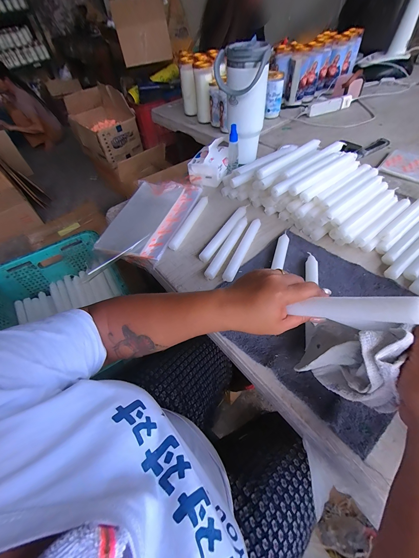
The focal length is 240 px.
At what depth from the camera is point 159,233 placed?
0.56 meters

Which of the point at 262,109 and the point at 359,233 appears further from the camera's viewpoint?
the point at 262,109

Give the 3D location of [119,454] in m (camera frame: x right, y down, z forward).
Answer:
(-0.077, 0.150, 0.202)

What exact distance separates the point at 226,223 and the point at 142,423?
44.0cm

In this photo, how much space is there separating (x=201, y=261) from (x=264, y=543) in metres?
0.45

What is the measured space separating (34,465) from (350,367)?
31.5 cm

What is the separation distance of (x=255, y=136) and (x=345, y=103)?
23.48 inches

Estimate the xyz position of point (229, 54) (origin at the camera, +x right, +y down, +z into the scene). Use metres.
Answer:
(0.046, -0.506, 0.533)

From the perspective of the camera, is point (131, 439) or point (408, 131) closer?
point (131, 439)

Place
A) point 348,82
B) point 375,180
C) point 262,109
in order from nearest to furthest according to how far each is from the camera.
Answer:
point 375,180
point 262,109
point 348,82

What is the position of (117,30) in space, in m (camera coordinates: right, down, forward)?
(-0.635, -1.722, 1.641)

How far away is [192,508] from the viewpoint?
195 mm

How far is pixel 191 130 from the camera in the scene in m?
1.03

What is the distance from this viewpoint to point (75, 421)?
0.21 metres

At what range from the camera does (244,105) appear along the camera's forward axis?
0.59 m

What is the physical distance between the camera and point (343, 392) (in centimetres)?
27.2

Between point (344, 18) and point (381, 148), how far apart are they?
1145 mm

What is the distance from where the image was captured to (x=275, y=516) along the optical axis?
0.35m

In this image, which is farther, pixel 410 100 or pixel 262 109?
pixel 410 100

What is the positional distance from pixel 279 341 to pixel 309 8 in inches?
81.14

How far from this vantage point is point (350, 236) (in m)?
0.47

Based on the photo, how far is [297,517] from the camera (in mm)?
363

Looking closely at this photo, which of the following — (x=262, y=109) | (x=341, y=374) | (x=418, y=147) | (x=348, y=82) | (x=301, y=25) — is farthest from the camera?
(x=301, y=25)
